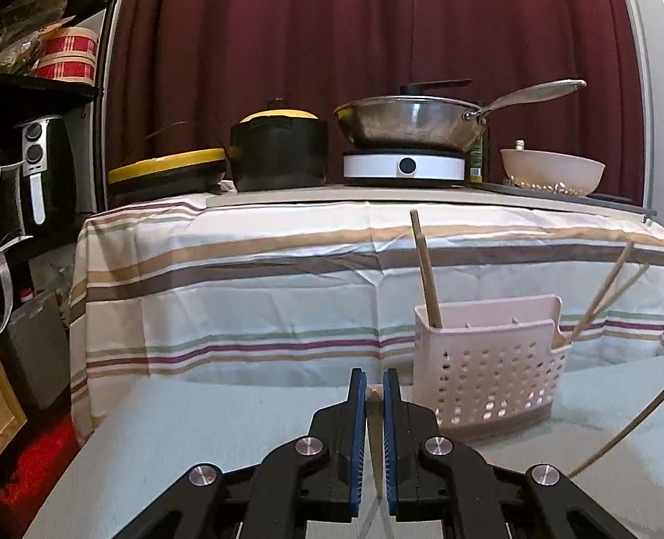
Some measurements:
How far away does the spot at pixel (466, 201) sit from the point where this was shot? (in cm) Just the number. 54.7
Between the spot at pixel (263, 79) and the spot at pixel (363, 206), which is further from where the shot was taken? spot at pixel (263, 79)
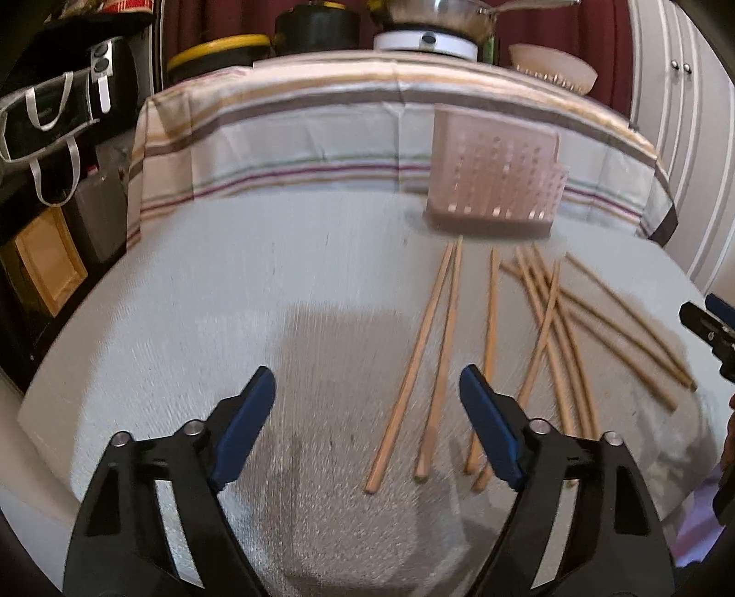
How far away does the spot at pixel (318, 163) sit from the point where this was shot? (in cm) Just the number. 48.1
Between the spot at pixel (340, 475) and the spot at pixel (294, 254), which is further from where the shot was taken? spot at pixel (294, 254)
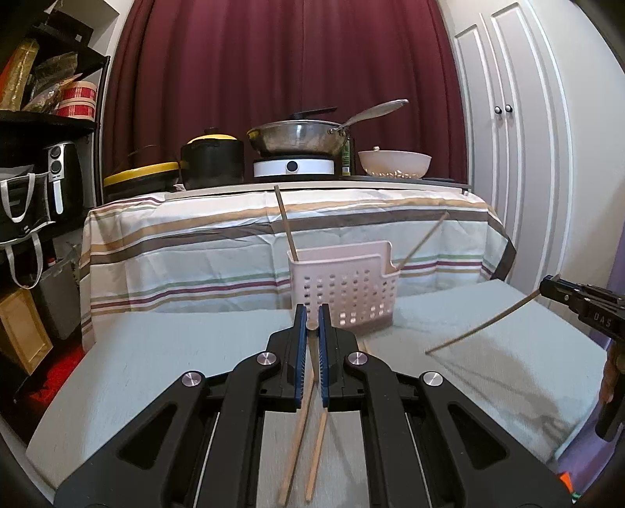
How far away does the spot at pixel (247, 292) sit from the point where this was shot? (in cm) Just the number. 57.4
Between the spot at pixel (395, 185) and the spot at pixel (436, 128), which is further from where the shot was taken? spot at pixel (436, 128)
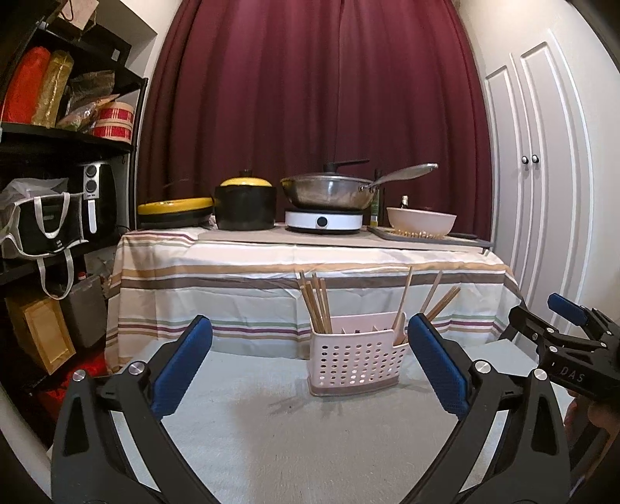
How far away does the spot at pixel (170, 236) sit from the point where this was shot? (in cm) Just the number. 64.9
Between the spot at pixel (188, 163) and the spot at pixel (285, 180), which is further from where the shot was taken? spot at pixel (188, 163)
